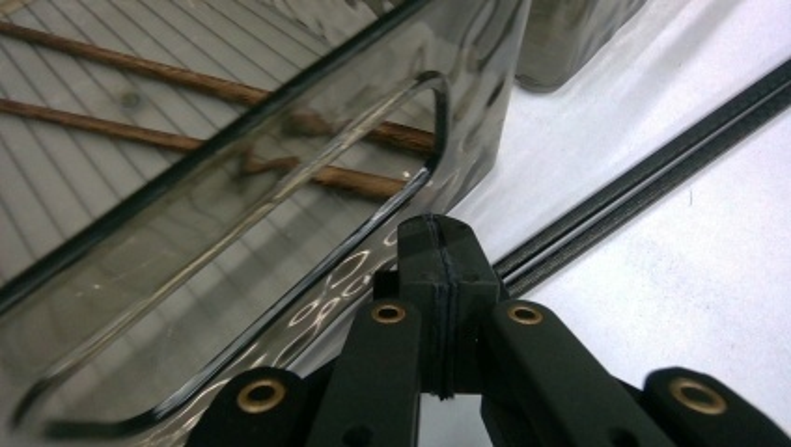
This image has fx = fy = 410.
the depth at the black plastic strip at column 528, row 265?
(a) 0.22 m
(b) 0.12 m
b
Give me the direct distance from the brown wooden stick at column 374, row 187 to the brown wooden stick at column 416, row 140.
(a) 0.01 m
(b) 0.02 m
b
